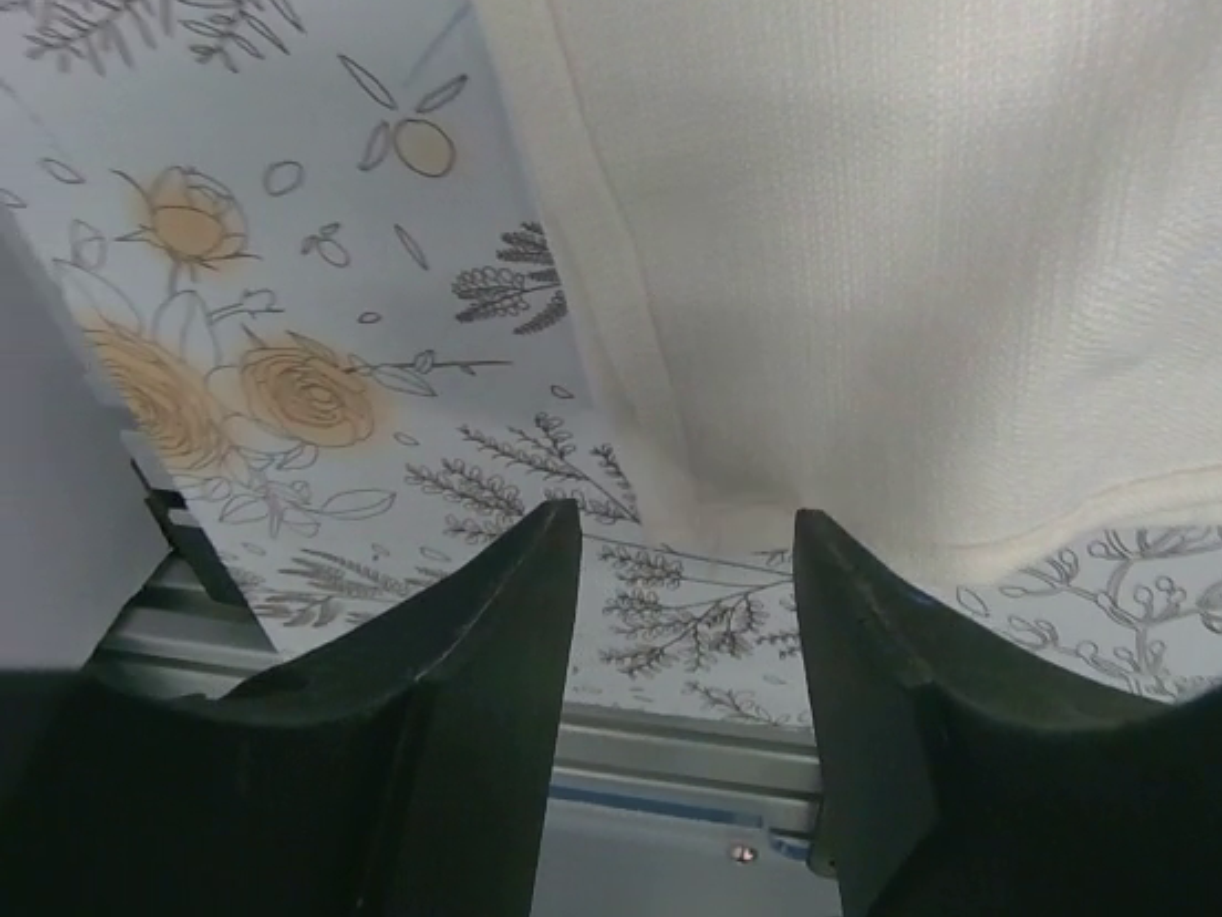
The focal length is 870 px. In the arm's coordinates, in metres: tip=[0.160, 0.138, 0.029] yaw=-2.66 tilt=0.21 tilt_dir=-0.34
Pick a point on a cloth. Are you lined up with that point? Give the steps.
Cloth: pixel (981, 204)
Going straight down, the gripper lands at: (698, 451)
Offset right in the picture ≈ 0.040 m
Offset up in the picture ≈ 0.053 m
Picture right, in the arm's axes = (cos(yaw), sin(yaw)) = (cos(-2.66), sin(-2.66)) = (-0.886, -0.463)
Picture up, in the arm's axes = (-sin(yaw), cos(yaw)) = (0.463, -0.886)
Move = offset right * picture right + offset up * picture up = 0.040 * (-0.886, -0.463) + 0.053 * (0.463, -0.886) = (-0.011, -0.065) m
New position = tip + move = (0.160, 0.138) + (-0.011, -0.065) = (0.149, 0.073) m
Length of the move = sqrt((-0.011)^2 + (-0.065)^2) = 0.066 m
Lined up (within 0.02 m)? 0.066 >= 0.02, so no
